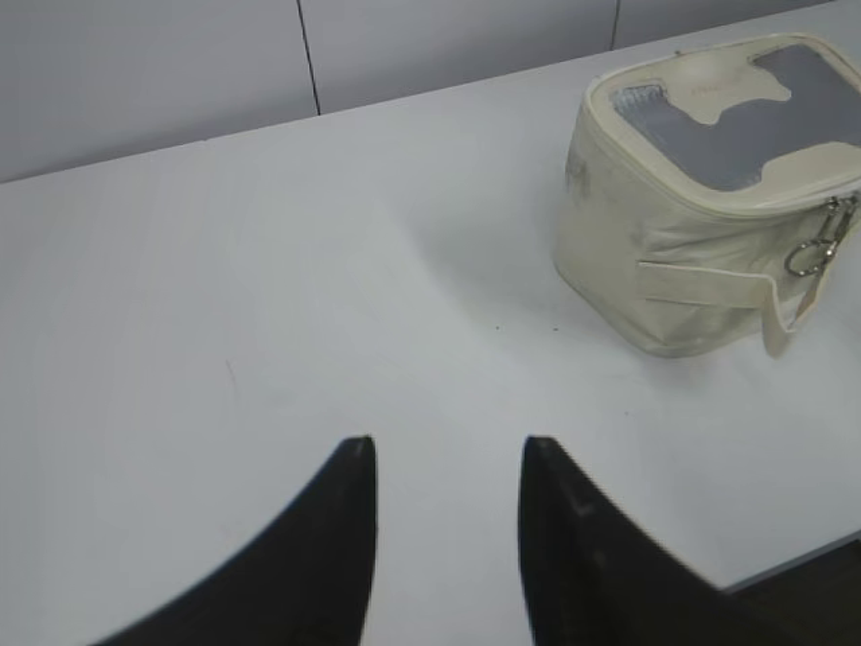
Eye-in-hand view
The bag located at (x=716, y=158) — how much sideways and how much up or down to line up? 6 inches right; 1 inch up
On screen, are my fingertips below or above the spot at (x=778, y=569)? above
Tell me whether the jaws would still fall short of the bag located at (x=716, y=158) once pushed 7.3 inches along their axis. yes
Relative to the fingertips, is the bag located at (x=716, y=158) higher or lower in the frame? higher
